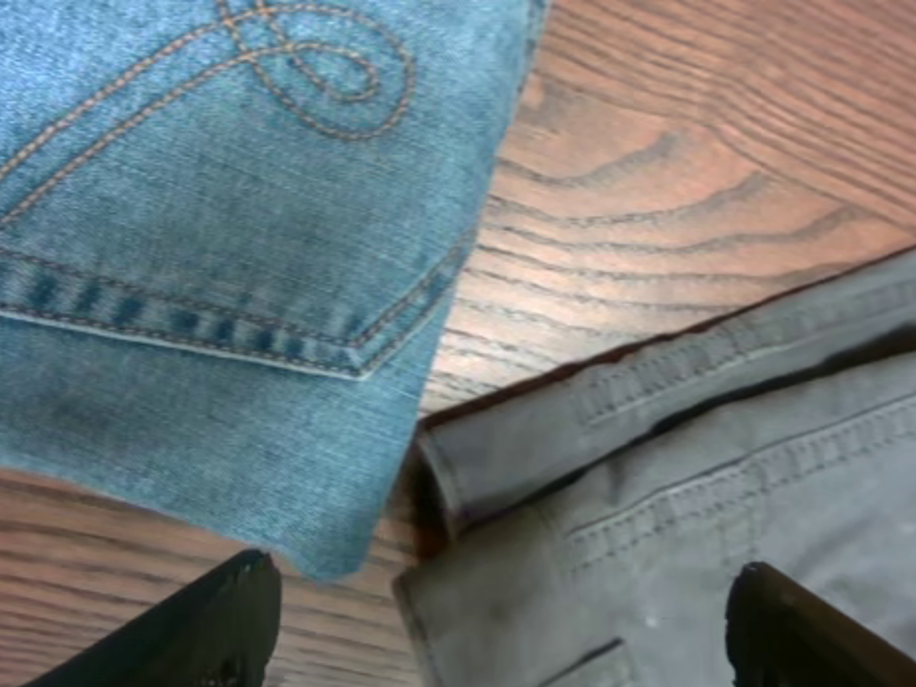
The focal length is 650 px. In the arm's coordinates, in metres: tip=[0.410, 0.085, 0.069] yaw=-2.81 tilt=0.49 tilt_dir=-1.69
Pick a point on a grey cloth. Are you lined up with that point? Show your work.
Grey cloth: pixel (879, 437)
Spot straight below the gripper: (443, 489)
Gap right in the image ≈ 0.123 m
Gap up in the image ≈ 0.011 m
Image right, in the arm's axes = (cos(yaw), sin(yaw)) = (cos(-2.81), sin(-2.81)) = (-0.946, -0.326)
Image up, in the arm's axes = (-sin(yaw), cos(yaw)) = (0.326, -0.946)
Move = gap right × image right + gap up × image up = 0.123 × (-0.946, -0.326) + 0.011 × (0.326, -0.946) = (-0.113, -0.051) m
New position = tip + move = (0.410, 0.085) + (-0.113, -0.051) = (0.297, 0.034) m
Length of the move = √((-0.113)² + (-0.051)²) = 0.124 m
Lined up (within 0.02 m)? 0.124 ≥ 0.02, so no
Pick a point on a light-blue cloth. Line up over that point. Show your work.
Light-blue cloth: pixel (181, 175)
Spot straight below the gripper: (443, 489)
Gap right in the image ≈ -0.056 m
Gap up in the image ≈ 0.069 m
Image right, in the arm's axes = (cos(yaw), sin(yaw)) = (cos(-2.81), sin(-2.81)) = (-0.946, -0.326)
Image up, in the arm's axes = (-sin(yaw), cos(yaw)) = (0.326, -0.946)
Move = gap right × image right + gap up × image up = -0.056 × (-0.946, -0.326) + 0.069 × (0.326, -0.946) = (0.075, -0.047) m
New position = tip + move = (0.410, 0.085) + (0.075, -0.047) = (0.485, 0.038) m
Length of the move = √(0.075² + (-0.047)²) = 0.089 m
Lined up before the move (within 0.02 m)? 0.089 ≥ 0.02, so no
